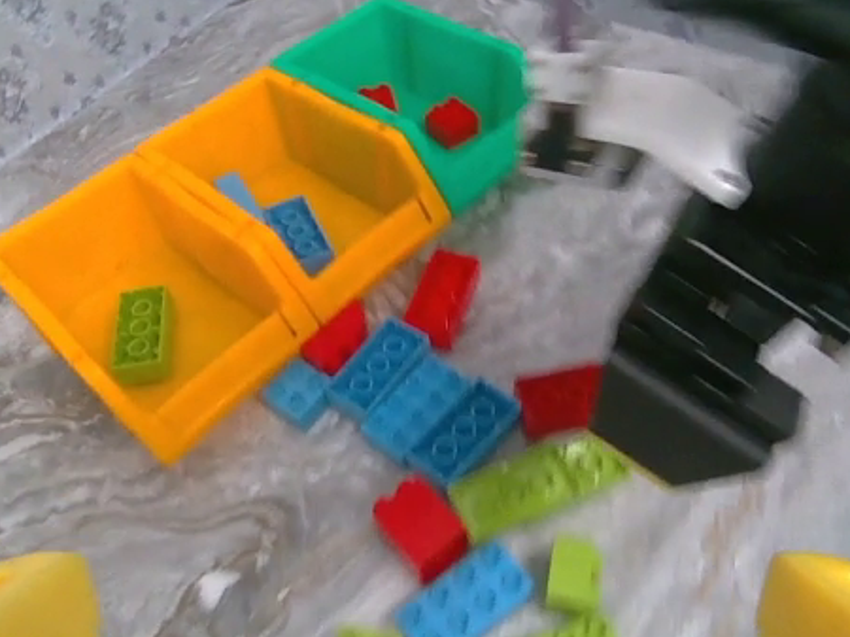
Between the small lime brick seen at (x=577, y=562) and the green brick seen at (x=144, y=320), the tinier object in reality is the small lime brick.
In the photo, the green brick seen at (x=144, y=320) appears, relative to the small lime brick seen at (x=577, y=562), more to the left.
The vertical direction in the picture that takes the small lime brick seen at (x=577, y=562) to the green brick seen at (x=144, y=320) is up.
